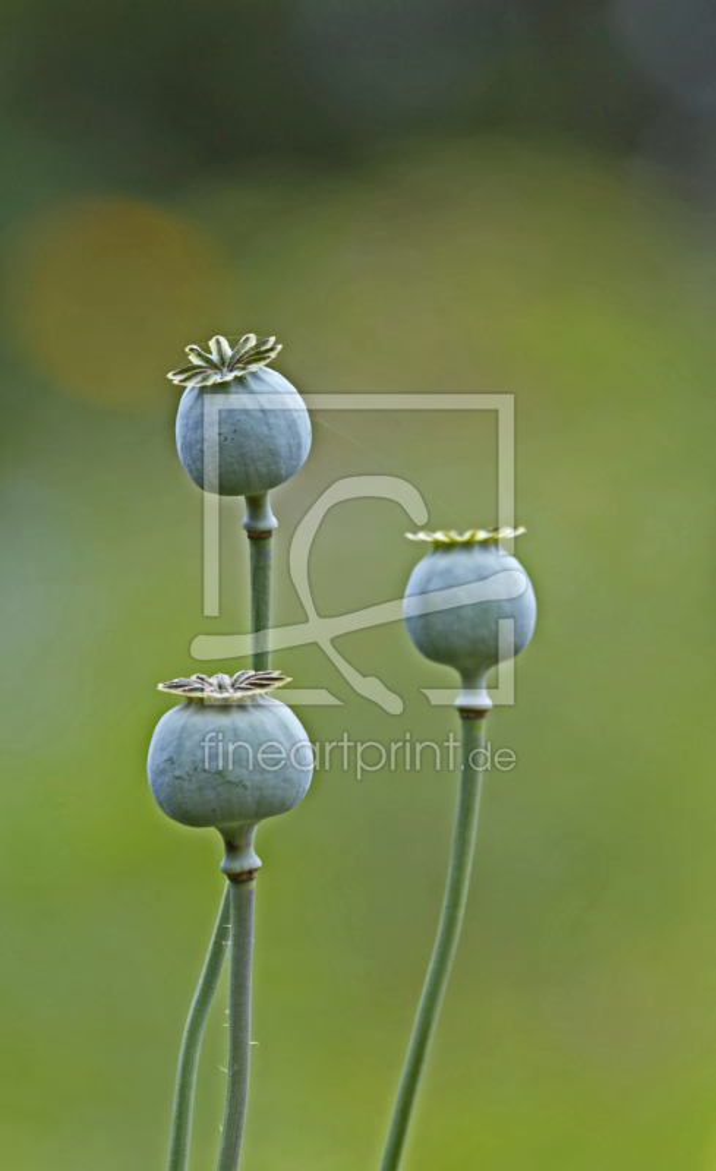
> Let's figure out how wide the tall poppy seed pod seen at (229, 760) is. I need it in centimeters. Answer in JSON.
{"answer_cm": 3.8}
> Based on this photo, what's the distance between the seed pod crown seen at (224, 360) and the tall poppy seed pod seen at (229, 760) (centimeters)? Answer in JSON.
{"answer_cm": 10.2}
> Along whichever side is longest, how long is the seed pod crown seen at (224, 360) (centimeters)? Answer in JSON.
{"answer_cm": 2.9}
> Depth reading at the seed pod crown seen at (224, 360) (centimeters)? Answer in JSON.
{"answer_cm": 39.8}
